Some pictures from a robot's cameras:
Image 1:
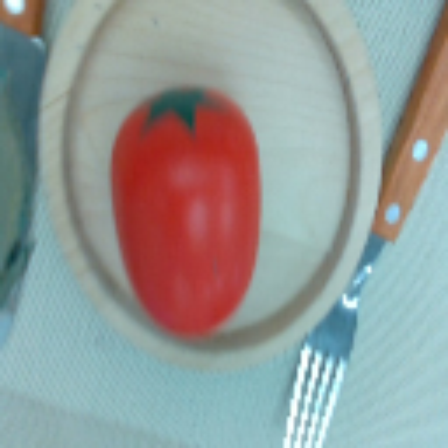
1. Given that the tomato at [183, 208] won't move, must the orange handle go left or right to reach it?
left
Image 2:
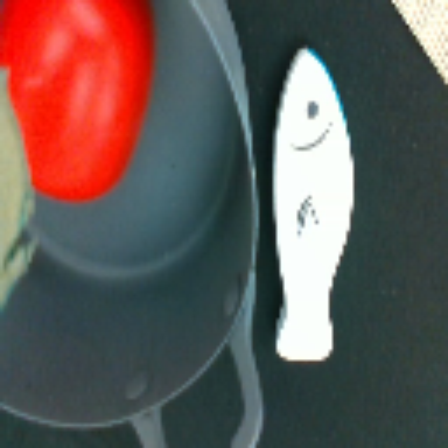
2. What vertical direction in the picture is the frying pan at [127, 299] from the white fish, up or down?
down
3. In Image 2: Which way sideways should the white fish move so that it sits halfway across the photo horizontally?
left
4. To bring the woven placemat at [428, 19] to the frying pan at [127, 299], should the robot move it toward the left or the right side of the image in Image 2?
left
